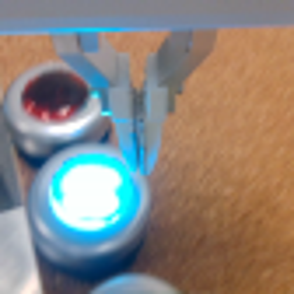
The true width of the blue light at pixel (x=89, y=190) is 4.3cm.
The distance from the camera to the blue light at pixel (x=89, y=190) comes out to 19.6cm.
